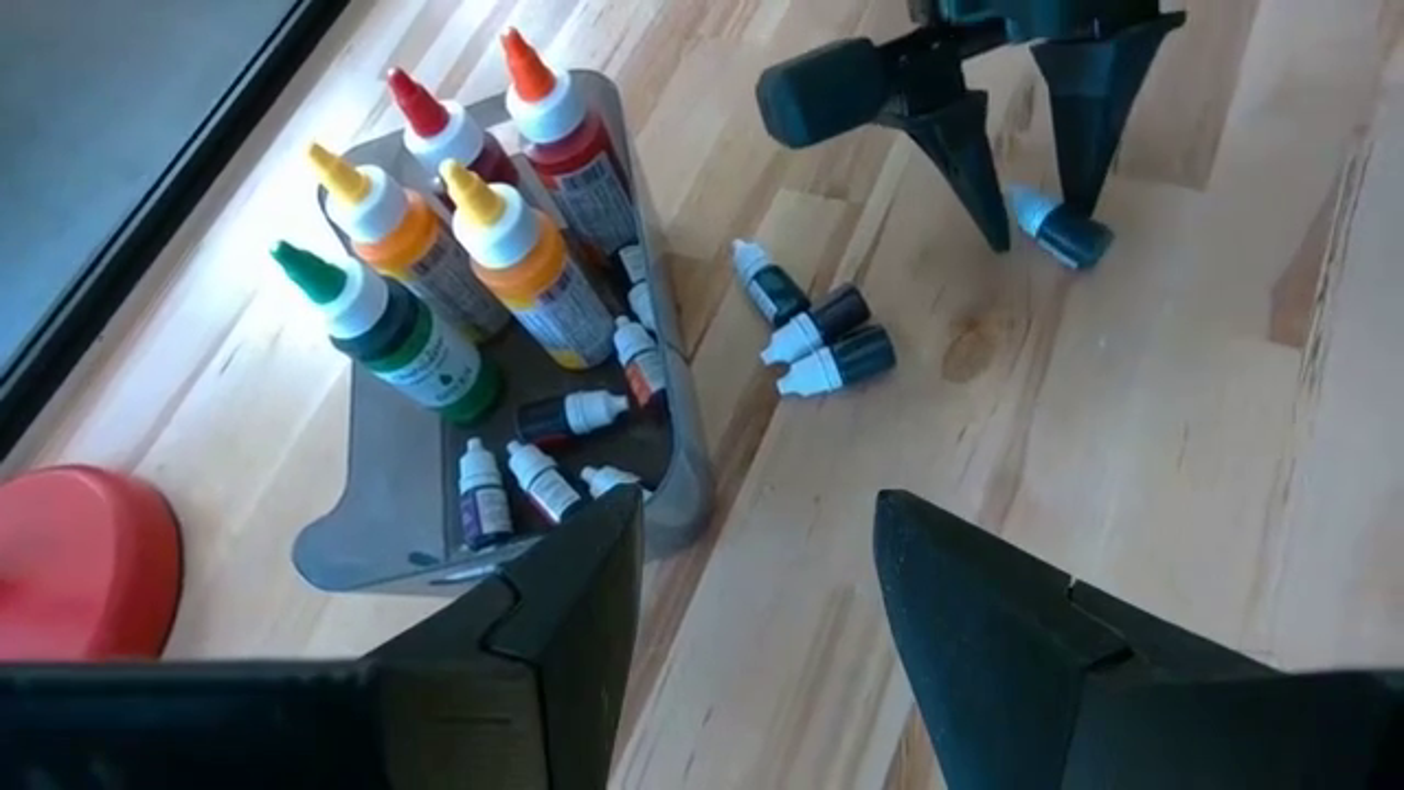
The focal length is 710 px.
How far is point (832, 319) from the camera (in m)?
0.29
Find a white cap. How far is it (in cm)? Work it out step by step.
Pixel: (549, 117)
Endpoints: (516, 123), (577, 93)
Span in pixels = √((577 - 516)² + (123 - 93)²) = 68 px
True span ≈ 2.5 cm
Distance from the camera = focal length · true span / span in pixels = 710 · 2.5 / 68 = 26.1 cm
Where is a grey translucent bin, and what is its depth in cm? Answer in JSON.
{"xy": [402, 483], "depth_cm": 32.2}
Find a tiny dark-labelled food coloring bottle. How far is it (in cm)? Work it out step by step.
Pixel: (841, 314)
Endpoints: (764, 363), (862, 298)
Span in pixels = √((862 - 764)² + (363 - 298)²) = 118 px
True span ≈ 4.9 cm
Distance from the camera = focal length · true span / span in pixels = 710 · 4.9 / 118 = 29.5 cm
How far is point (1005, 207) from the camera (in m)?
0.29
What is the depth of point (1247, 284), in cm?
27.5
